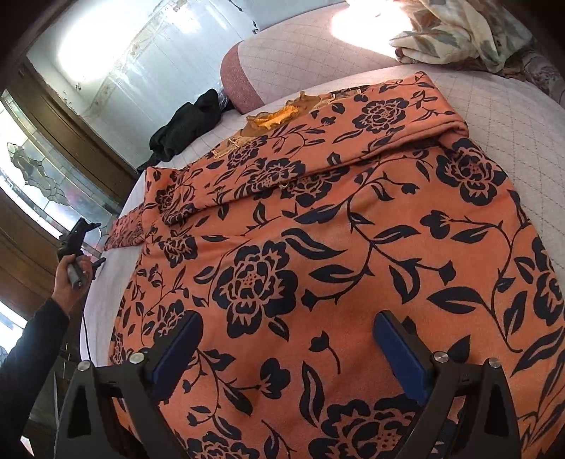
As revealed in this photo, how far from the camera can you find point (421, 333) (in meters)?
0.092

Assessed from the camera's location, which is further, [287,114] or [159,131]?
[159,131]

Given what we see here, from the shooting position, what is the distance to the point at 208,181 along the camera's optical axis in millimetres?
303

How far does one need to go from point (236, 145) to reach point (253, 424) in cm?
38.2

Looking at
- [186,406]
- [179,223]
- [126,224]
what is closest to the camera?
[186,406]

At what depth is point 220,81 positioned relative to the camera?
51.5 centimetres

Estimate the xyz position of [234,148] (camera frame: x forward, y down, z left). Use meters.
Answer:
(0.338, -0.171, 0.089)

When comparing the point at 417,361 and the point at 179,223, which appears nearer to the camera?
the point at 417,361

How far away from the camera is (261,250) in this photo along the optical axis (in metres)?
0.163

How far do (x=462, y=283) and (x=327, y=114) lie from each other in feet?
0.822

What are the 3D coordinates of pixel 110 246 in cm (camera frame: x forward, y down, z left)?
(48.4, -0.3, 51.7)

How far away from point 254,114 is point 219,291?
1.517 feet

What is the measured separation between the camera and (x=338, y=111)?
0.773 ft

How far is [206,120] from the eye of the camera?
48.8cm

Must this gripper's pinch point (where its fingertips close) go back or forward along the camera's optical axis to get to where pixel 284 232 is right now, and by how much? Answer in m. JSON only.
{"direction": "forward", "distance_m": 0.029}

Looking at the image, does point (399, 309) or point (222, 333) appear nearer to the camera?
point (399, 309)

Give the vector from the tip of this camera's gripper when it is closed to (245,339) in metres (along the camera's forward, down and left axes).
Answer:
(0.010, 0.027, 0.029)

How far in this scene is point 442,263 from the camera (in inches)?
4.12

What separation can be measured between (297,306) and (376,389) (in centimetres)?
7.2

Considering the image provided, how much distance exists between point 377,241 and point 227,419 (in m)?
0.161

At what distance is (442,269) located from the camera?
0.338ft

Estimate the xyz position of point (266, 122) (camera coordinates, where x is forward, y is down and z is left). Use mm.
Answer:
(335, -221, 34)

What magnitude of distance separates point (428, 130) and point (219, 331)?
0.247 m

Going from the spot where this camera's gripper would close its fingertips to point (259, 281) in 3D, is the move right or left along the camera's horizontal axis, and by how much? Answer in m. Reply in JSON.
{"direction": "left", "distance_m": 0.020}

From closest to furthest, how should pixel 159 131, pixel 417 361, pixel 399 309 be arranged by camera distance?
pixel 417 361, pixel 399 309, pixel 159 131

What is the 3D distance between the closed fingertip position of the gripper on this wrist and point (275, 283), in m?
0.024

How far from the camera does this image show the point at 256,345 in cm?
13.4
